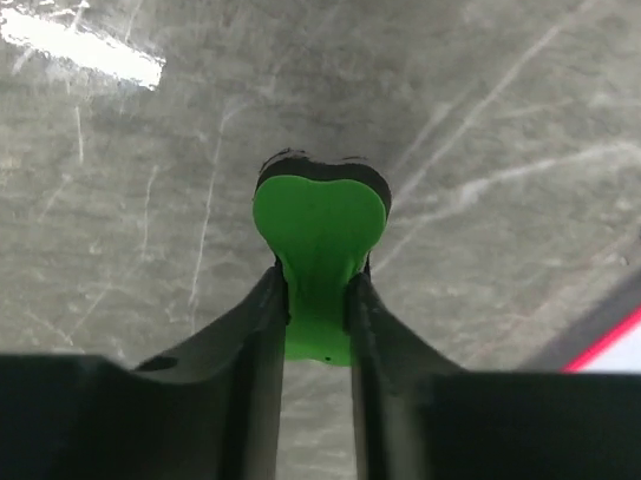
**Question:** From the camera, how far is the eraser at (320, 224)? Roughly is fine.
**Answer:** 12 centimetres

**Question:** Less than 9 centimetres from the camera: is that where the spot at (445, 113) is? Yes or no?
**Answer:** no

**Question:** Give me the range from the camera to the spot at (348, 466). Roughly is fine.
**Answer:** 33 centimetres

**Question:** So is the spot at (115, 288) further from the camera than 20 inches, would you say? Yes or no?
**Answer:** no

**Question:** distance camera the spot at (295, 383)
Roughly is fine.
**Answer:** 27 centimetres

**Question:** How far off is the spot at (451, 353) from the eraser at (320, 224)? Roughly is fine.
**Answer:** 19 centimetres

